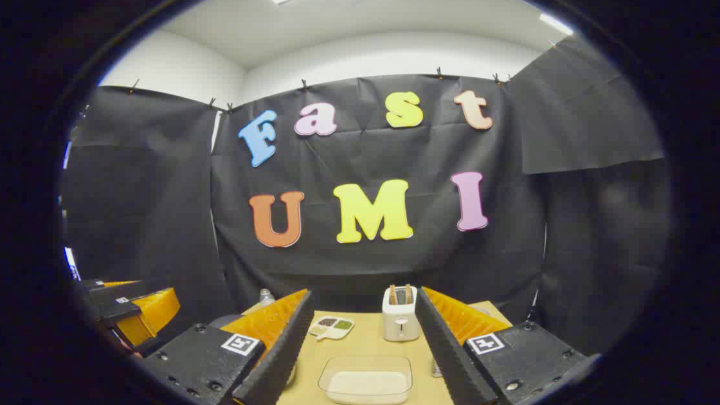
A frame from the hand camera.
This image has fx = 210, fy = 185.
1. Calculate the distance from pixel (440, 237) to pixel (468, 255). (in millimeters)
Roughly 183 millimetres in a straight line.
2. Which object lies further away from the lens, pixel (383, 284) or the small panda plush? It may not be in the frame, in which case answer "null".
null
3. Find the divided dish. Give the pixel, then the depth in millimeters. It may not be in the frame, in which case answer "null".
(332, 326), 660 millimetres
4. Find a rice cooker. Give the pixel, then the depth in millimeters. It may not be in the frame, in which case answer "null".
null
